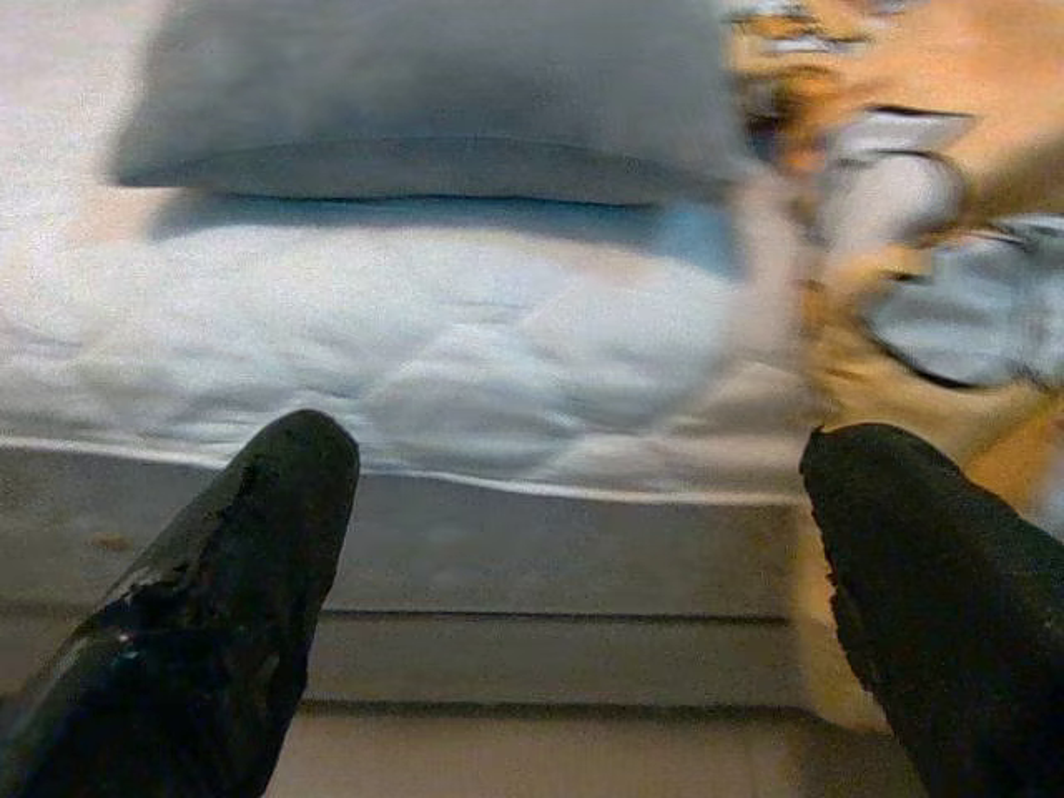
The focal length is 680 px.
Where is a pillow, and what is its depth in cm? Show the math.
Position in the image: (586, 100)
Edge pixels: (138, 102), (732, 102)
Apparent size = 732 − 138 = 594 px
Actual size ≈ 33.8 cm
Distance = focal length × actual size ÷ apparent size = 680 × 33.8 ÷ 594 = 38.7 cm
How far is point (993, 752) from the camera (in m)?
0.063
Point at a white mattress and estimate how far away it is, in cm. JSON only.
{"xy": [541, 348], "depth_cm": 38.8}
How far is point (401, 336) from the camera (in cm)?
39.1
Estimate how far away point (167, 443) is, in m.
0.396
